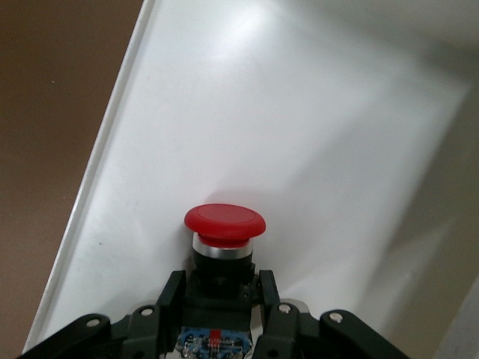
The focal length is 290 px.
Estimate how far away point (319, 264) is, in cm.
16.6
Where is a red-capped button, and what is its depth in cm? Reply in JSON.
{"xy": [223, 224], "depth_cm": 13.3}
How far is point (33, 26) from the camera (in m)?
0.27
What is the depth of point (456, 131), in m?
0.16
